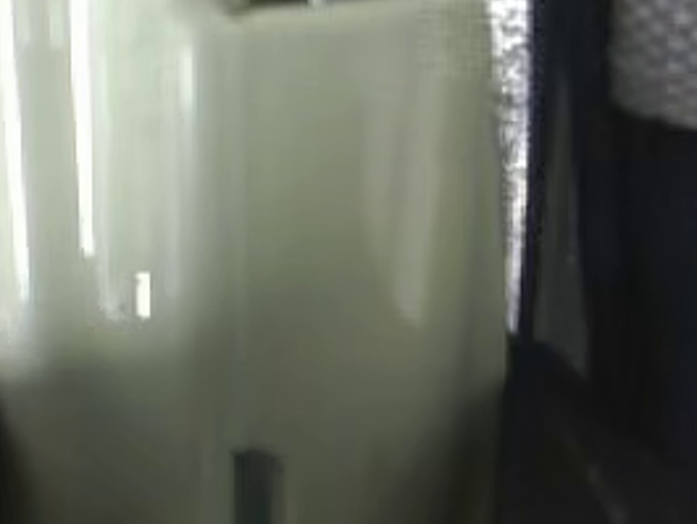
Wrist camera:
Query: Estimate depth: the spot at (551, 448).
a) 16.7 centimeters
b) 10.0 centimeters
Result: b) 10.0 centimeters
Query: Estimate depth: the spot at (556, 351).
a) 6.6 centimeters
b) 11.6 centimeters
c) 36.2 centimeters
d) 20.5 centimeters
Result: b) 11.6 centimeters
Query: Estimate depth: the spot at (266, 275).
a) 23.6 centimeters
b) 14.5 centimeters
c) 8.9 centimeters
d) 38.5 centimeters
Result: c) 8.9 centimeters
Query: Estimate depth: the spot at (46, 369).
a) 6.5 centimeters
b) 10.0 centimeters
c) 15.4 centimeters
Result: b) 10.0 centimeters
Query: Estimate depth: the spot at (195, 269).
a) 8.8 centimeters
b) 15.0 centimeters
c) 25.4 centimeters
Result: a) 8.8 centimeters
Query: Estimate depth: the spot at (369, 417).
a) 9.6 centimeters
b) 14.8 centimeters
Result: a) 9.6 centimeters
